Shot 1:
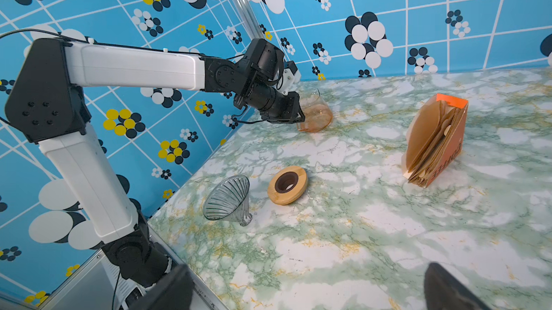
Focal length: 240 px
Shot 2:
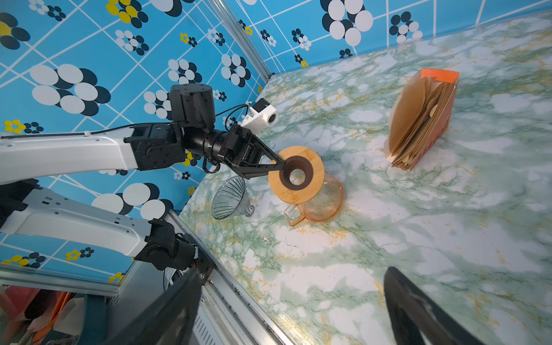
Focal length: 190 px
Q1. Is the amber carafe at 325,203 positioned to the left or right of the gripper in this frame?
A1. right

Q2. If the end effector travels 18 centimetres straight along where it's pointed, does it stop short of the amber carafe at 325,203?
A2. yes

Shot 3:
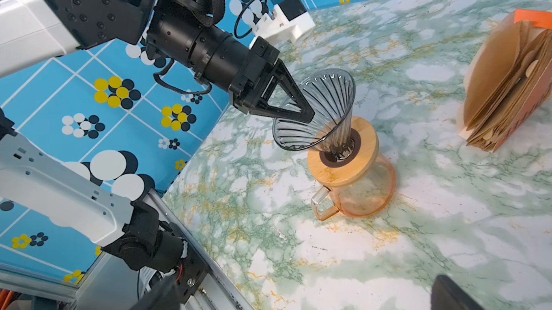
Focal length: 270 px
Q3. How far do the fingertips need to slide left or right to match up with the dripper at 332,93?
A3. right: 3.8 centimetres

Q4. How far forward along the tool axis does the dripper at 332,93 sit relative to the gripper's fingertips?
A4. 25.6 centimetres

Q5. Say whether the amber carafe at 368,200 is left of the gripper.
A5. no

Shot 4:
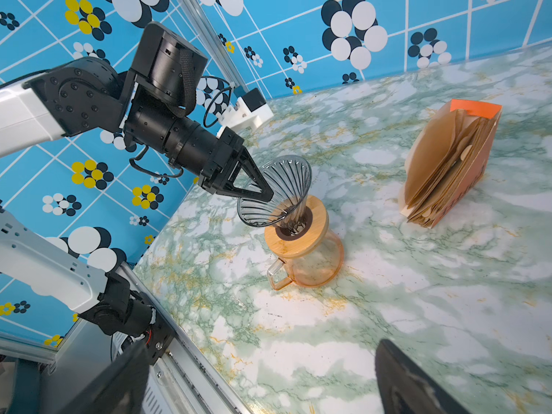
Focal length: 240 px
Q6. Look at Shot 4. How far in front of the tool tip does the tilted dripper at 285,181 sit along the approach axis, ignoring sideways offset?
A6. 26.6 centimetres

